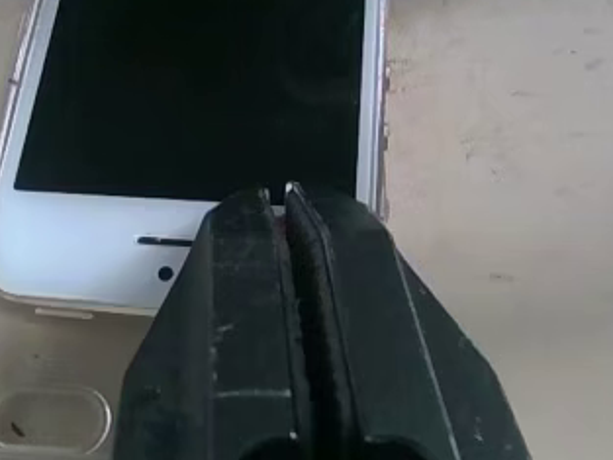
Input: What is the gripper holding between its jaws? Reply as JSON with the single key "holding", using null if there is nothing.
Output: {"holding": null}
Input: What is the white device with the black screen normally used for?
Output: Calls, messages and apps
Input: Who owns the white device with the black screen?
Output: I can't tell from the photo who owns it.
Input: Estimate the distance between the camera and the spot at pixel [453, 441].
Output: 0.061 m
